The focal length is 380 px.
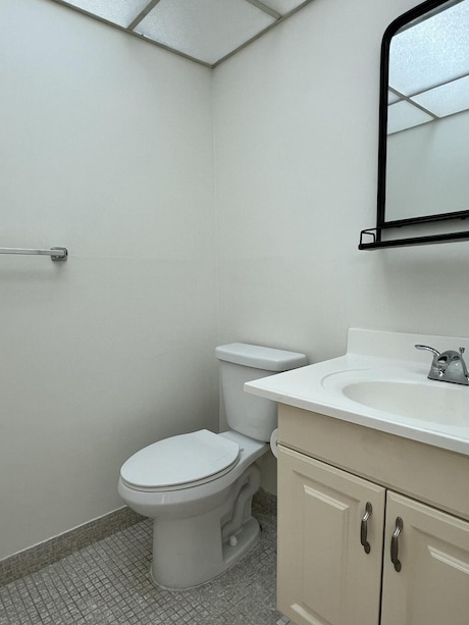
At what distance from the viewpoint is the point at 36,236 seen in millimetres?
1391

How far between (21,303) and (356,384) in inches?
46.8

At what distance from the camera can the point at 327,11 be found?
1447mm

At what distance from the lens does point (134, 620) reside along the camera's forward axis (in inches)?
46.9

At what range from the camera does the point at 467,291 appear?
1153mm

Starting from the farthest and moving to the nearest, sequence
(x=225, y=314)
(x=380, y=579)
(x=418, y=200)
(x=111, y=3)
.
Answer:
(x=225, y=314), (x=111, y=3), (x=418, y=200), (x=380, y=579)

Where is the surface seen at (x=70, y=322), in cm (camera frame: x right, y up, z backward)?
(-66, -4, -147)

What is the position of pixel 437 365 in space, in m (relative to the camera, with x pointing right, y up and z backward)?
(0.58, -0.16, -1.10)

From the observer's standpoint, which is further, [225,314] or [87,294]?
[225,314]

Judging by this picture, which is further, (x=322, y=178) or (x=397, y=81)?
(x=322, y=178)

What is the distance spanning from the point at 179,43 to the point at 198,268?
96 cm

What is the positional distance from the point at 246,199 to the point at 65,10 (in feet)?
3.15

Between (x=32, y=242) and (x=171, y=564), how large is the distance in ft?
4.25

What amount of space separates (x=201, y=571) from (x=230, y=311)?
1.13m

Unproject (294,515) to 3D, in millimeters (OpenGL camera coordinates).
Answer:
(165, -572, -1029)

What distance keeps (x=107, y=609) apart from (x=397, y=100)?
1.95 metres

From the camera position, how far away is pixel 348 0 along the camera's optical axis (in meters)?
1.39

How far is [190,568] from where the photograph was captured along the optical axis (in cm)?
132

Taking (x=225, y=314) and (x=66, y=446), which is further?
(x=225, y=314)

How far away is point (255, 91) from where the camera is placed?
172cm

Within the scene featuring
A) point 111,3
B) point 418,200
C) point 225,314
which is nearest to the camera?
point 418,200

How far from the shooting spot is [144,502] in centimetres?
119

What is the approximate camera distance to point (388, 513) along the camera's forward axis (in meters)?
0.83
